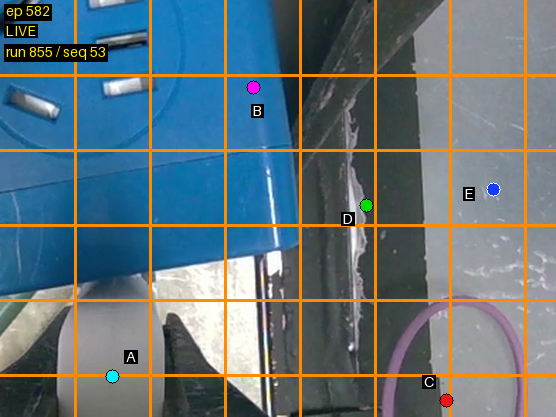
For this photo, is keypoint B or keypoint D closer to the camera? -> keypoint B
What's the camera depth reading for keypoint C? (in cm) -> approx. 48.0 cm
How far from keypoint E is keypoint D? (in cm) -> approx. 9.8 cm
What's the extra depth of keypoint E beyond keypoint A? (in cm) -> approx. 40.7 cm
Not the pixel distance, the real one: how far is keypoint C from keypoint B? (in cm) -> approx. 43.9 cm
